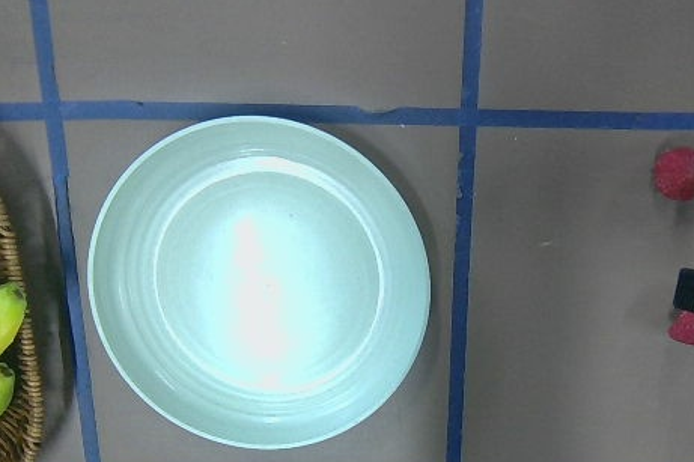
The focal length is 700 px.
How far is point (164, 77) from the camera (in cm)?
39.4
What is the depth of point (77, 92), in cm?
39.5
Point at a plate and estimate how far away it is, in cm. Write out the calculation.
Position in the image: (259, 283)
Opposite edges: (88, 282), (429, 282)
Size in the image = 429 − 88 = 341 px
Real size ≈ 19.6 cm
Distance from the camera = focal length × real size ÷ size in the image = 700 × 19.6 ÷ 341 = 40.2 cm
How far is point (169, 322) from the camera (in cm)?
42.5
